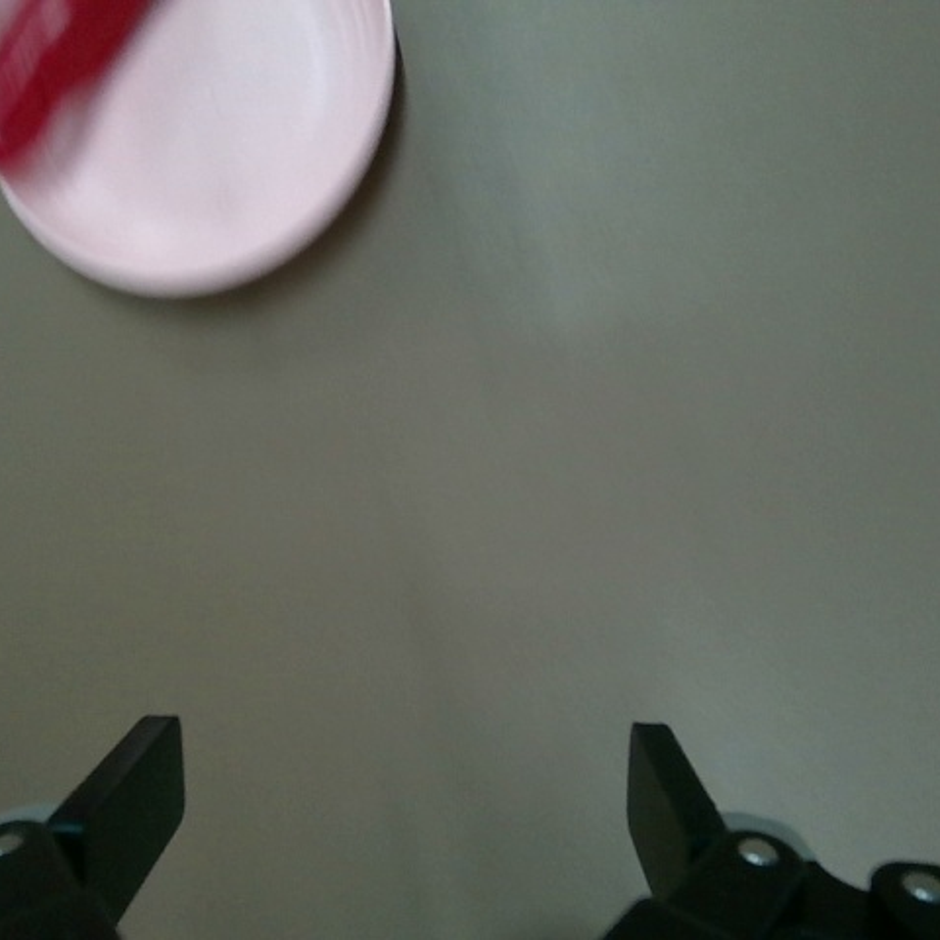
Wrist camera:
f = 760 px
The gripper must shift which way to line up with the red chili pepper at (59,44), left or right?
Left
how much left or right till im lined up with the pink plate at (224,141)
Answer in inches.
Left 3.8 in
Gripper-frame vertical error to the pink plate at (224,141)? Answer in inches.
Up 7.9 in
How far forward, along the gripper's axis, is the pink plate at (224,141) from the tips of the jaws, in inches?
7.9 in
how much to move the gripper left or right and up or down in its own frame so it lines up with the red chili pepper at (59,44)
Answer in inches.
Left 6.5 in, up 9.4 in
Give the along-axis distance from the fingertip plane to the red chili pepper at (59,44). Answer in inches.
7.5 in
